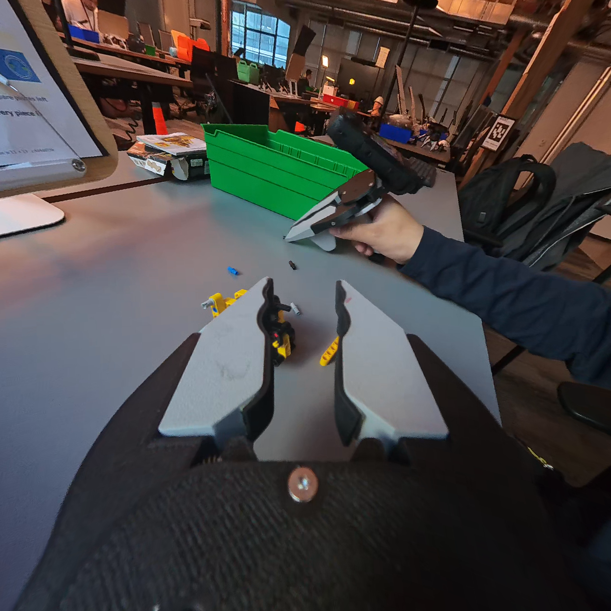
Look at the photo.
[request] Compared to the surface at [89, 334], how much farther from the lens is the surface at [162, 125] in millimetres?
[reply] around 2580 mm
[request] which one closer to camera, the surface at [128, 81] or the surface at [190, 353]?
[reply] the surface at [190, 353]
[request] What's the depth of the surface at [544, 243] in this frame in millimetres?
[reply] around 900 mm
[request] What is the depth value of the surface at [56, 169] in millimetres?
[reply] around 254 mm
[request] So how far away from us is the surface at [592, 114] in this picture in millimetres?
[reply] around 4710 mm
